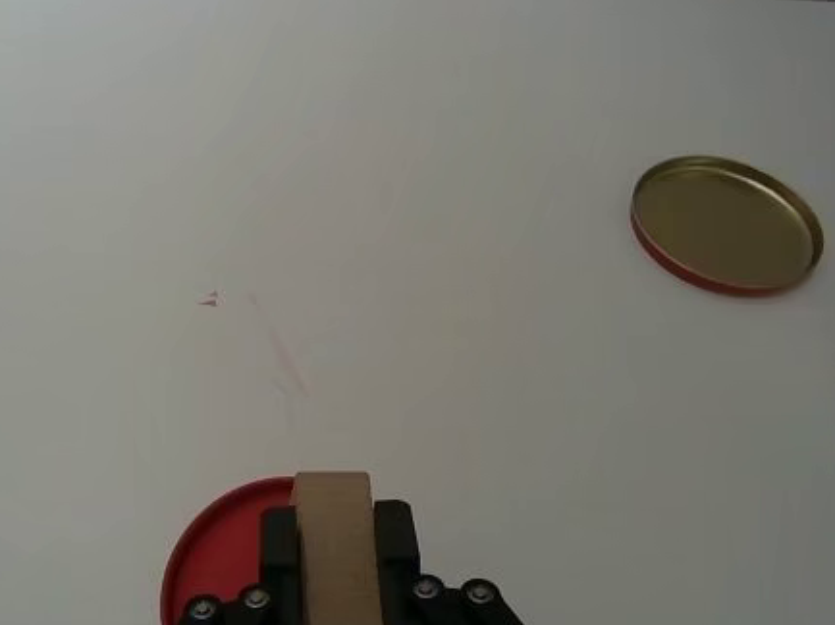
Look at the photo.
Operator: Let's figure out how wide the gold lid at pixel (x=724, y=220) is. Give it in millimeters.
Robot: 70 millimeters
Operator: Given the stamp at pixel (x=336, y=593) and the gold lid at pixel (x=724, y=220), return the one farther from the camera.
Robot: The gold lid
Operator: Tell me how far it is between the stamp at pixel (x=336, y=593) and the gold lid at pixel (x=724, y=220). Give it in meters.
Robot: 0.217 meters
